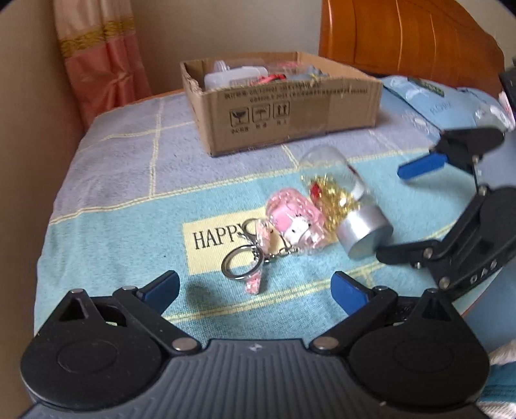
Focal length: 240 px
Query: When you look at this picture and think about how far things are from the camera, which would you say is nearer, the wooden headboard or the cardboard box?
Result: cardboard box
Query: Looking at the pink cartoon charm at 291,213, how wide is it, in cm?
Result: 3.2
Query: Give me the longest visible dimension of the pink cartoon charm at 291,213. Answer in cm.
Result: 5.4
